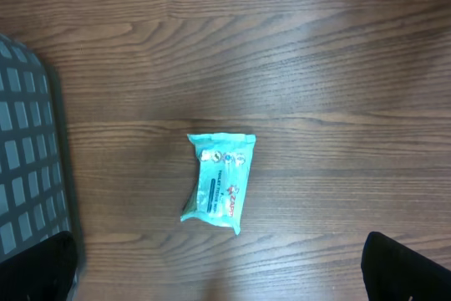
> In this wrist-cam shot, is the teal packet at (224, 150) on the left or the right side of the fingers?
Right, as far as I can tell.
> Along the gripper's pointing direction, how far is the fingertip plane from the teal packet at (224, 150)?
Still 23.7 cm.
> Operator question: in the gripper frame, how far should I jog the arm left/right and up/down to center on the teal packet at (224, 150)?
Shift 1.1 cm to the right and 7.7 cm down.
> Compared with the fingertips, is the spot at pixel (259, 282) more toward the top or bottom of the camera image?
The spot at pixel (259, 282) is nearer the bottom of the camera image than the fingertips.
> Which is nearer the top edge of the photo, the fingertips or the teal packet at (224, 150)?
The teal packet at (224, 150) is closer to the top edge than the fingertips.
